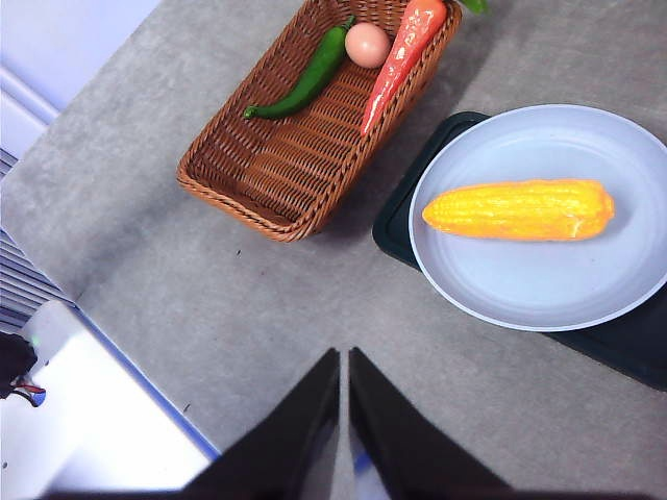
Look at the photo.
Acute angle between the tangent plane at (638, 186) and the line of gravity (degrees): 65
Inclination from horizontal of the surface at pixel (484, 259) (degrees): 2
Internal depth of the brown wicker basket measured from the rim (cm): 5.2
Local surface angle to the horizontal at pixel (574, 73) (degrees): 0
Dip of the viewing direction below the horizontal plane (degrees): 55
